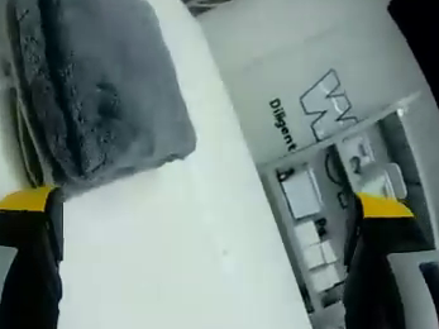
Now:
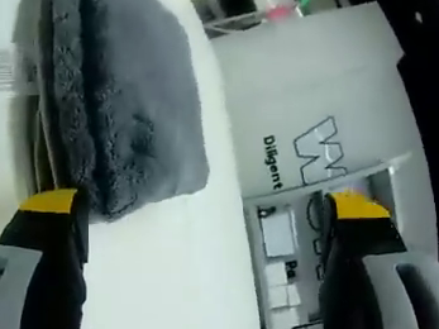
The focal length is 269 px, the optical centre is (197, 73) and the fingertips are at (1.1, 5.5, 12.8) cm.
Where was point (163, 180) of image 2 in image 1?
[134, 139]
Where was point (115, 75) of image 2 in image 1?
[74, 51]
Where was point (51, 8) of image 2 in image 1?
[14, 9]
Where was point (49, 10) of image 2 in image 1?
[13, 11]
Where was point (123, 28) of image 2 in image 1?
[77, 11]
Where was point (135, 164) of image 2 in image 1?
[101, 126]
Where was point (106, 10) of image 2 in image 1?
out of view
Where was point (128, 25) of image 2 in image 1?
[82, 8]
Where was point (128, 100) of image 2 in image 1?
[90, 72]
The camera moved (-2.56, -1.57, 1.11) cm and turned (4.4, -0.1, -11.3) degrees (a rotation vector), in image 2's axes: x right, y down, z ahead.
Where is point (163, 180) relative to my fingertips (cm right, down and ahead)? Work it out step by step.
In image 1: (134, 139)
Lens distortion: small
Without the rotation = (134, 139) rotated by (-4.4, 0.1, 11.3) degrees = (119, 147)
Parallax in x = 119 − 163 = -44 px
Pixels from centre = 119 − 197 = -78 px
Depth = (focal length × move right − pixels from centre × move ahead) / parallax = (269 × (-2.56) − (-78) × 1.11) / (-44) = (-688.64 − (-86.58)) / (-44) = -602.06 / (-44) = 13.7 cm
Right of the camera ≈ -1.8 cm
Down from the camera ≈ 5.8 cm
Offset = (right, down, depth) − fingertips = (-1.8, 5.8, 13.7) − (1.1, 5.5, 12.8) = (-2.9, 0.3, 0.9) cm
Would closing now pinch that exact spot? maybe
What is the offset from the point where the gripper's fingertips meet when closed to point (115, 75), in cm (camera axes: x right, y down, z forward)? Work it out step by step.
In image 1: (74, 51)
Lens distortion: too large to triangulate
Depth by eye ≈ 13.4 cm
Right of the camera = (x − centre x) × depth / focal length = (115 − 197) × 13.4 / 269 = -4.1 cm
Down from the camera = (y − centre y) × depth / focal length = (75 − 73) × 13.4 / 269 = 0.1 cm
Offset = (right, down, depth) − fingertips = (-4.1, 0.1, 13.4) − (1.1, 5.5, 12.8) = (-5.2, -5.4, 0.6) cm
Would closing now pinch that exact spot? no
